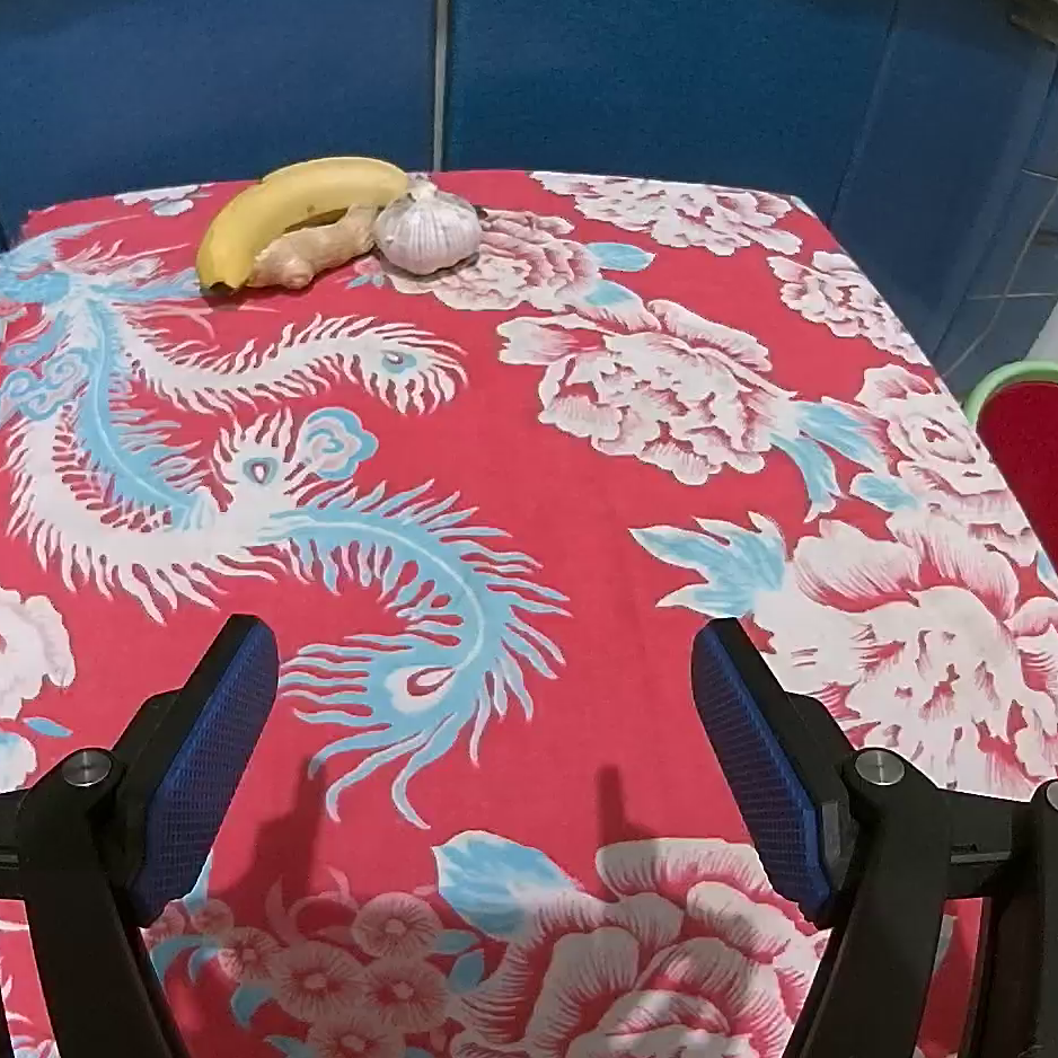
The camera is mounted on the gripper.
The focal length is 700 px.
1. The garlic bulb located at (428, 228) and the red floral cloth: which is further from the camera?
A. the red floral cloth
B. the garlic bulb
B. the garlic bulb
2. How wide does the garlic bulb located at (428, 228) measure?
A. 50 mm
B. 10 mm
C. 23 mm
A. 50 mm
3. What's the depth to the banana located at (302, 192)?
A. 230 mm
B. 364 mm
B. 364 mm
